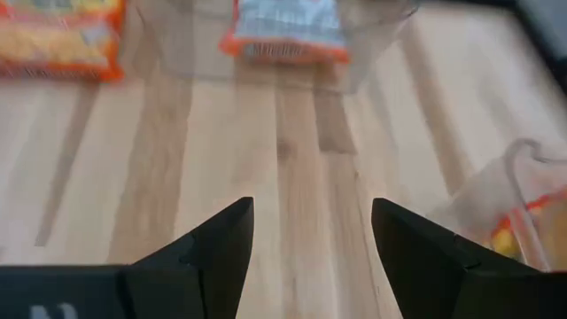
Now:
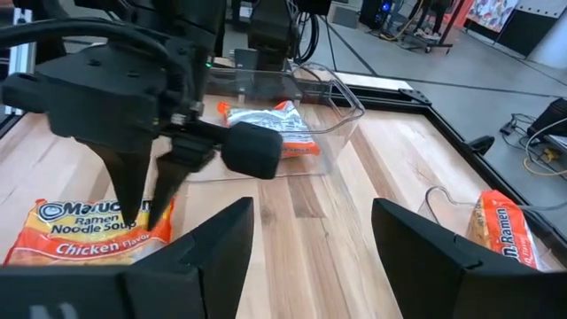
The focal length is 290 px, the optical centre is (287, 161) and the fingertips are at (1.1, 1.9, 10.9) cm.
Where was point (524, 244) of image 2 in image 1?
out of view
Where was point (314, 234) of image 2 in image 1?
[341, 175]
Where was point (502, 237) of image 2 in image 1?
out of view
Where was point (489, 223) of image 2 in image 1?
out of view
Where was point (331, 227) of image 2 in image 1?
[363, 166]
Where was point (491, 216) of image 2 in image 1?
out of view
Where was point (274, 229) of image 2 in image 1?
[292, 167]
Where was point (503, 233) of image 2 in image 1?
out of view
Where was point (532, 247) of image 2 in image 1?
out of view
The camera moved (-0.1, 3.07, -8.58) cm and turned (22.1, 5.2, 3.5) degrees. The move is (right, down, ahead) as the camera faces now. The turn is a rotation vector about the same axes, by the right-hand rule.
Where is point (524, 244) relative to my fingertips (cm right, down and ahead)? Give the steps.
In image 1: out of view, so can't triangulate
Depth ~ 21.9 cm
Right of the camera ~ 18.1 cm
Down from the camera ~ 6.3 cm
Offset = (right, down, depth) - fingertips = (18.1, 6.3, 21.9) - (1.1, 1.9, 10.9) = (17.0, 4.4, 11.0) cm
Would closing now pinch that exact spot? no
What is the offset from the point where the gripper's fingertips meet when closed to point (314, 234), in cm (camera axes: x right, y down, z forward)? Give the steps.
In image 1: (341, 175)
Lens distortion: small
With the camera's turn undone = (341, 175) rotated by (-22.1, -5.2, -3.5) degrees = (322, 291)
Disparity in y = 291 - 234 = 57 px
Pixels from centre = 291 - 161 = 130 px
Depth = (focal length * move down - pixels from centre * move ahead) / disparity = (290 * 3.07 - 130 * (-8.58)) / 57 = (890.3 - (-1115.4)) / 57 = 2005.7 / 57 = 35.2 cm
Right of the camera = (x - centre x) * depth / focal length = (314 - 287) * 35.2 / 290 = 3.3 cm
Down from the camera = (y - centre y) * depth / focal length = (234 - 161) * 35.2 / 290 = 8.9 cm
Offset = (right, down, depth) - fingertips = (3.3, 8.9, 35.2) - (1.1, 1.9, 10.9) = (2.2, 7.0, 24.3) cm
Would closing now pinch that exact spot? no
